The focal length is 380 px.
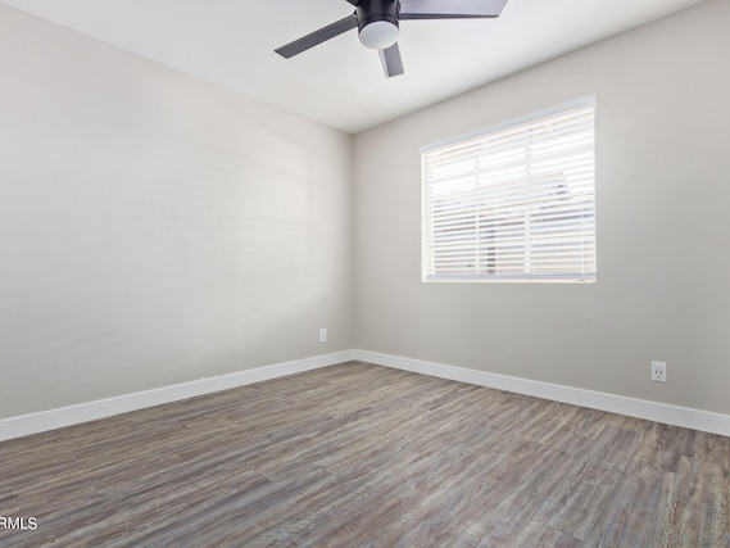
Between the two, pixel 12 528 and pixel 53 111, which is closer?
pixel 12 528

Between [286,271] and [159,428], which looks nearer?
[159,428]

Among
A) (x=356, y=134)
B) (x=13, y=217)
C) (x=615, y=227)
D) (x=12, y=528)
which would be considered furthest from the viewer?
(x=356, y=134)

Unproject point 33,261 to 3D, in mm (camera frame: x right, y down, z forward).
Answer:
(-1989, -77, 2223)

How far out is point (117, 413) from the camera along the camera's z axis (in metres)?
2.52

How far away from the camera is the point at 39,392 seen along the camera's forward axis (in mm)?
2231

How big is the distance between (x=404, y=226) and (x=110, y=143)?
8.27ft

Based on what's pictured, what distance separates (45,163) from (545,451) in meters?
3.33

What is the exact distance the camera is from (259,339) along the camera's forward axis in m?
3.38

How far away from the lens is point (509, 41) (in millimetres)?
2577

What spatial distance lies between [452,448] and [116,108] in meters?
3.06

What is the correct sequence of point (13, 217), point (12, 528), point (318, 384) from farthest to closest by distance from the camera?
point (318, 384) > point (13, 217) > point (12, 528)

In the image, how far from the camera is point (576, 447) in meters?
2.04

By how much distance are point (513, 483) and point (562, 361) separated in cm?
139

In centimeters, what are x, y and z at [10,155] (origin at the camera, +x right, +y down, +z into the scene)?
(-207, -69, 216)

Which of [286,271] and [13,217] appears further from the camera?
[286,271]

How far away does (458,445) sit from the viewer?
2053mm

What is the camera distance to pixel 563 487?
1.65 meters

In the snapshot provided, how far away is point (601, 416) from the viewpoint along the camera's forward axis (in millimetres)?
2480

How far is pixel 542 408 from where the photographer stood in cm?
263

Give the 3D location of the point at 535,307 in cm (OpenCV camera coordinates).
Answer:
(131, 26, 292)

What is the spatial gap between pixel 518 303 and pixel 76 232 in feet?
10.4

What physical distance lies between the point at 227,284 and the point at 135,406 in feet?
3.61
